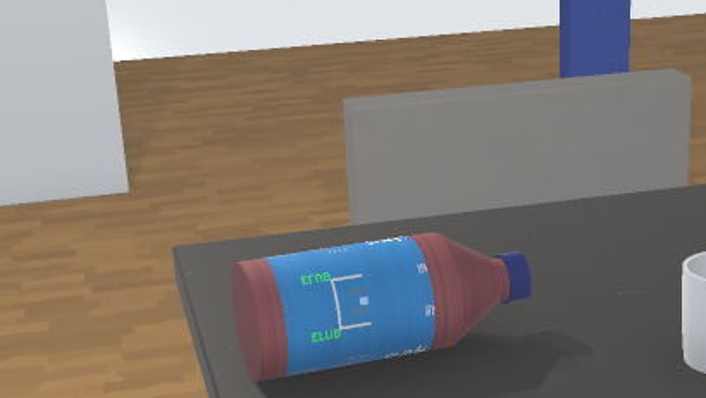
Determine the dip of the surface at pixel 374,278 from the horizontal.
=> 45°.
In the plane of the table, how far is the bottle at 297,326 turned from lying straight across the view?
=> 17°.
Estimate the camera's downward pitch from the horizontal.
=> 18°.
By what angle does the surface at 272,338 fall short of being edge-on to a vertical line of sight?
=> 3°.
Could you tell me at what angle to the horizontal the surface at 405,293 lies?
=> 66°.
